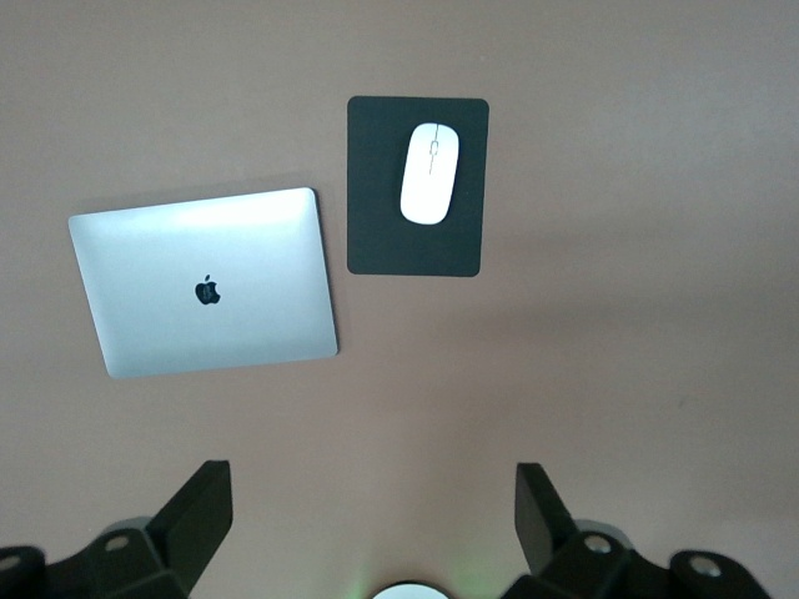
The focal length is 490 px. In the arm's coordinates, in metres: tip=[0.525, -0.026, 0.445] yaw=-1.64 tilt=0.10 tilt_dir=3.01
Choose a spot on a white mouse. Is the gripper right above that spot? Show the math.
White mouse: at (428, 180)
Spot straight below the gripper: (397, 286)
Offset right in the picture ≈ 0.039 m
Offset up in the picture ≈ 0.127 m
Picture right, in the arm's axes = (cos(yaw), sin(yaw)) = (cos(-1.64), sin(-1.64)) = (-0.069, -0.998)
Picture up, in the arm's axes = (-sin(yaw), cos(yaw)) = (0.998, -0.069)
Move = offset right · picture right + offset up · picture up = 0.039 · (-0.069, -0.998) + 0.127 · (0.998, -0.069) = (0.124, -0.048) m
New position = tip + move = (0.525, -0.026) + (0.124, -0.048) = (0.649, -0.074) m
Distance to move = √(0.124² + (-0.048)²) = 0.133 m
Lined up (within 0.02 m)? 0.133 ≥ 0.02, so no
